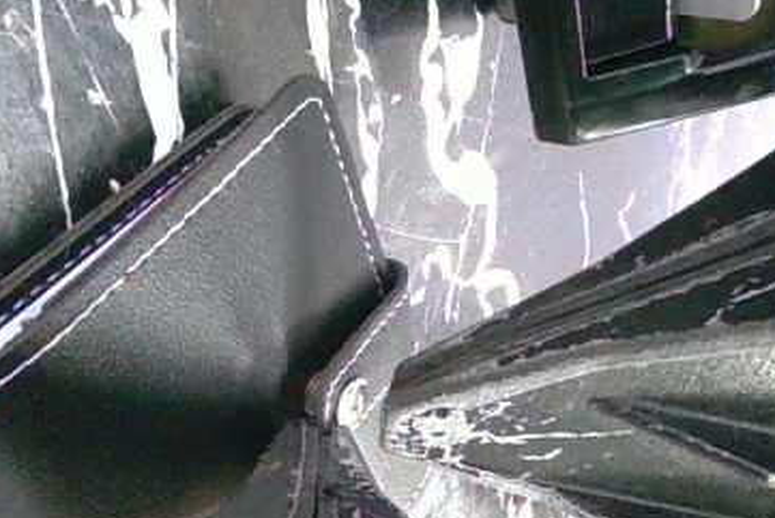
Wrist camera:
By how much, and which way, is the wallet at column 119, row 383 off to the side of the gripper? left by 2.6 cm
